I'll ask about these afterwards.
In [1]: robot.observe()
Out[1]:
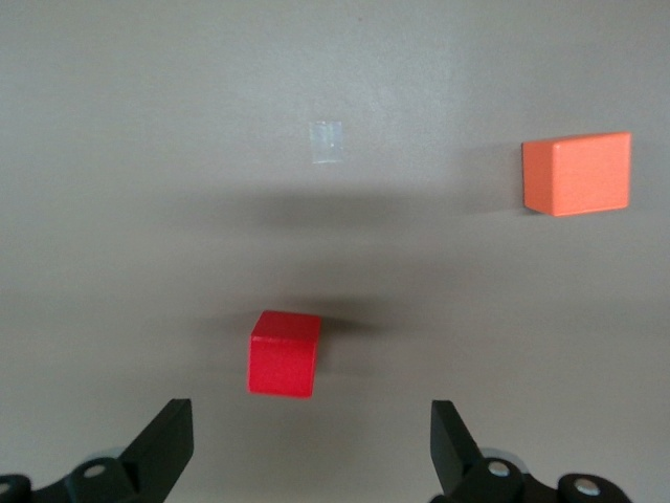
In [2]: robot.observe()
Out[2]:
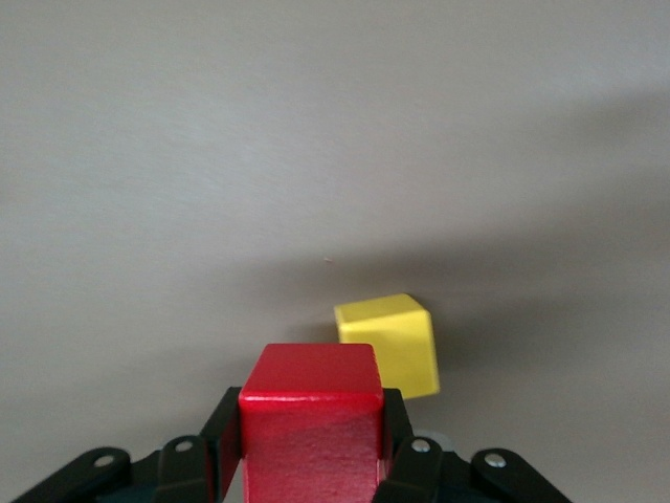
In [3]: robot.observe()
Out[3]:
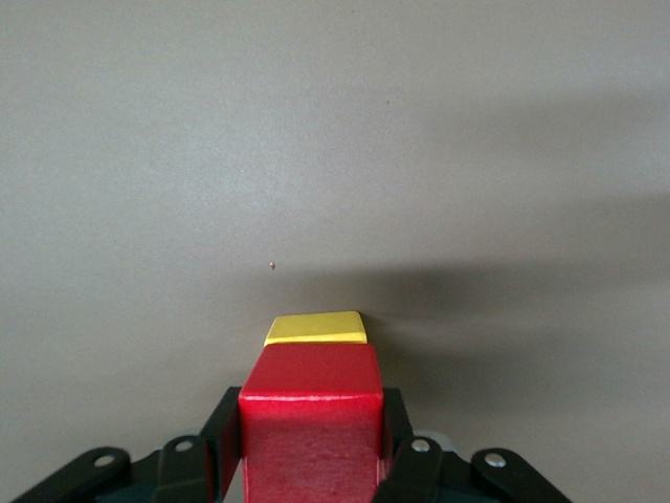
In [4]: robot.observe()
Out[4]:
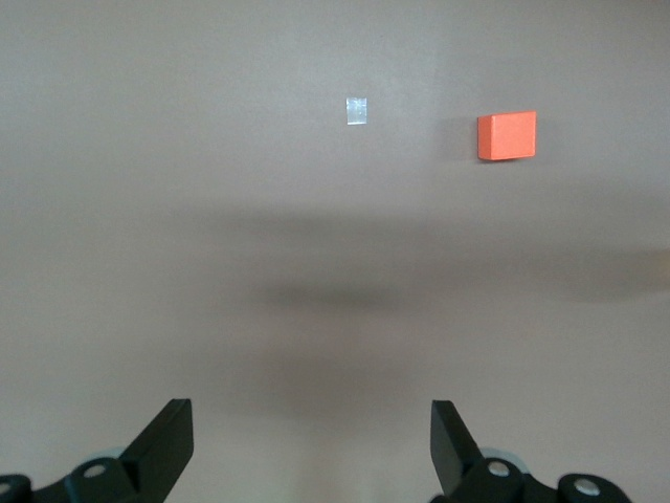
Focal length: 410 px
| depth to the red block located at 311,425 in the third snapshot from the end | 136 mm. |
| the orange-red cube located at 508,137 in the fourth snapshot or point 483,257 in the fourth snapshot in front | The orange-red cube located at 508,137 in the fourth snapshot. |
